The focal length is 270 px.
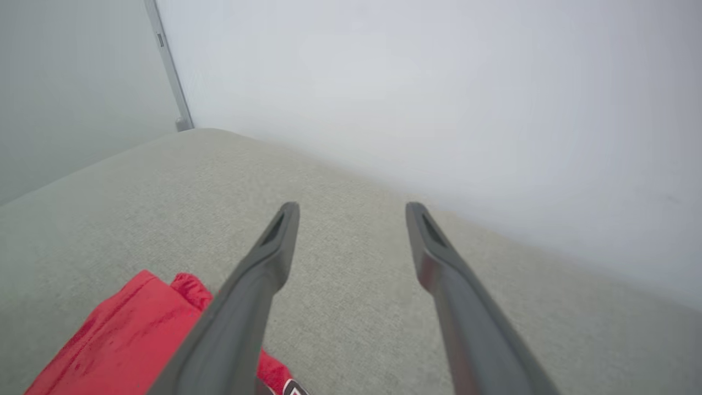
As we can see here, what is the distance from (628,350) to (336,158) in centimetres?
59.5

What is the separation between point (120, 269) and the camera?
301 millimetres

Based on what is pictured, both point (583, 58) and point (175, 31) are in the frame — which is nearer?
point (583, 58)

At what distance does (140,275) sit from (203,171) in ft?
0.878

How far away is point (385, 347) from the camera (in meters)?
0.248

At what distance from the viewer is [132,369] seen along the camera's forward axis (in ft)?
0.633

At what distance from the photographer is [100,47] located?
71.3 cm

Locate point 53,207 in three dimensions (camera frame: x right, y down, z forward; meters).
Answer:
(-0.448, 0.016, 0.383)

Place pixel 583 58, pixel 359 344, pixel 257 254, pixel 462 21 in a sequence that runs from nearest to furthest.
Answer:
pixel 257 254
pixel 359 344
pixel 583 58
pixel 462 21

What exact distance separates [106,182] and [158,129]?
1.988 feet

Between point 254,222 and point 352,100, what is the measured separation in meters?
0.355

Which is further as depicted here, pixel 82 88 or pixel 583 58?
pixel 82 88

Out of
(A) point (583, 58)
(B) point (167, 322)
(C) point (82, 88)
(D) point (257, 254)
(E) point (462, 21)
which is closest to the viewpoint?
(D) point (257, 254)

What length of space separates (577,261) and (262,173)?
1.974ft

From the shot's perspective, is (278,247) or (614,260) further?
(614,260)

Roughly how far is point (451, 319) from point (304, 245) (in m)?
0.286

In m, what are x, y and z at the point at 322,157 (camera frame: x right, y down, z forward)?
(-0.076, -0.106, 0.714)

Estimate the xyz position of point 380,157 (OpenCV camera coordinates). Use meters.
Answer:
(0.066, -0.093, 0.617)

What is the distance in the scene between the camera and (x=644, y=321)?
28.6 centimetres

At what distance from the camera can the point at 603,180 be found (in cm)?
41.6

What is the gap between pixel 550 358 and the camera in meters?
0.247

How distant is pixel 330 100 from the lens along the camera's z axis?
617mm

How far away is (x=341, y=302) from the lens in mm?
281
